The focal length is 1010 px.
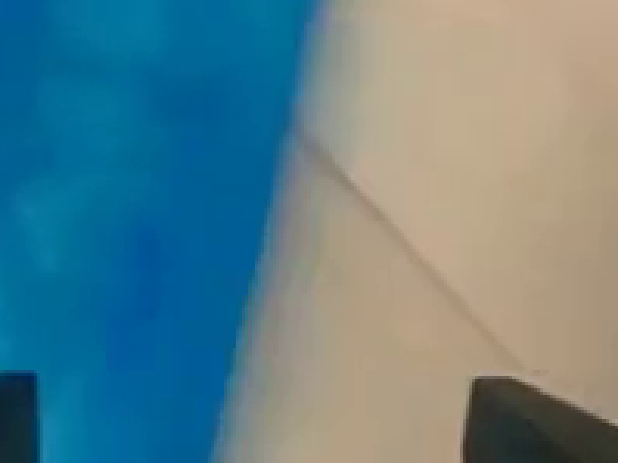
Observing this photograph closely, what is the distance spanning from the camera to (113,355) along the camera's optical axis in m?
0.15

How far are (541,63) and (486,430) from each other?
4.7cm

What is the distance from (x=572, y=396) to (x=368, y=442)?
0.03 meters

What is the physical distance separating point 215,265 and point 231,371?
1.5cm

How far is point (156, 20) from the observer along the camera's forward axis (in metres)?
0.15

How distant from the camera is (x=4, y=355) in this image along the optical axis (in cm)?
15.9

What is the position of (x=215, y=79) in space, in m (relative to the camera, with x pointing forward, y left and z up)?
(0.147, 0.014, 0.022)

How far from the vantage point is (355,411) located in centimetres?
13.4

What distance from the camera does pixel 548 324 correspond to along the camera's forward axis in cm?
12.4

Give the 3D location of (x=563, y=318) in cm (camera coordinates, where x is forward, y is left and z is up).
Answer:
(12.3, -2.9, -1.0)

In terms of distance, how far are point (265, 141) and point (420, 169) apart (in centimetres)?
2.3

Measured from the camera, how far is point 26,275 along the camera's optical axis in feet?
0.52

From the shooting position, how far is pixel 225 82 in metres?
0.15

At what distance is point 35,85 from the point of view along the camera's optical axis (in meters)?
0.16

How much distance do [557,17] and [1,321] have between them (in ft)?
0.31

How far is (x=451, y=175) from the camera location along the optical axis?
13.1 cm

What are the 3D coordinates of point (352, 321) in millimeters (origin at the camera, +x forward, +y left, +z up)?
(136, -5, -12)
